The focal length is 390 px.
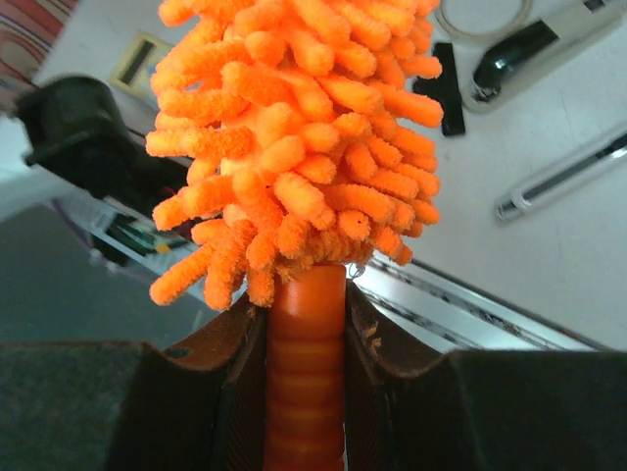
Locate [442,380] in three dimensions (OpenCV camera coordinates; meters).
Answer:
(0.013, 0.015, 0.040)

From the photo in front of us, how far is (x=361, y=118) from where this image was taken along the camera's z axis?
0.341ft

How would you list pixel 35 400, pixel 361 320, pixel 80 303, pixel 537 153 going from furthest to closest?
pixel 80 303 > pixel 537 153 > pixel 361 320 > pixel 35 400

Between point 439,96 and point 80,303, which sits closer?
point 439,96

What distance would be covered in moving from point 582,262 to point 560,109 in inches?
5.58

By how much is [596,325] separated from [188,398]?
1.210 ft

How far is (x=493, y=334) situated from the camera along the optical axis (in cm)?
33.2

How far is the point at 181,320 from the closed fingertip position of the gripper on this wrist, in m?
0.295

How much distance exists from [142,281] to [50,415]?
42.7cm

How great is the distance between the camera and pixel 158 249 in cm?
41.2

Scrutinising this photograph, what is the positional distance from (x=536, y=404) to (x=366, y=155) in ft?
0.279

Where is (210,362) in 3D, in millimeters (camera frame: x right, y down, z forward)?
(-18, 21, 67)

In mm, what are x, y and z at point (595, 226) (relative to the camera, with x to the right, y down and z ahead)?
(242, -12, 329)

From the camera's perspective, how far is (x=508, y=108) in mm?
365

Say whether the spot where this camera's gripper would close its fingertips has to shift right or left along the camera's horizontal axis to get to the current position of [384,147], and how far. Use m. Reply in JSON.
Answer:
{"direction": "right", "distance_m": 0.022}

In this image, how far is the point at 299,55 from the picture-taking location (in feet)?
0.330

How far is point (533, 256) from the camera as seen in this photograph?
13.26 inches

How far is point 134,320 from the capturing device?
0.417m

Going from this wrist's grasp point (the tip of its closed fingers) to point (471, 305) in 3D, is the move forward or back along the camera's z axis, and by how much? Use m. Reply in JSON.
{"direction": "forward", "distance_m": 0.192}

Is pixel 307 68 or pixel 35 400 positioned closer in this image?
pixel 35 400

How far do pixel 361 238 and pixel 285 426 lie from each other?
55 mm

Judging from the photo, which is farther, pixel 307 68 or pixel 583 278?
pixel 583 278

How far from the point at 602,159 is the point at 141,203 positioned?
0.443 meters

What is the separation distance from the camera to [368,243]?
0.386 feet

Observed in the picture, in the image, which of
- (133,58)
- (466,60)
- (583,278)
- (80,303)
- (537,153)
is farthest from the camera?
(133,58)

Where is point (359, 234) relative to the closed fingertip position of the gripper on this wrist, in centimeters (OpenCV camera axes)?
(1.4, -1.9, -4.3)

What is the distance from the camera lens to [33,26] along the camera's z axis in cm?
55.7
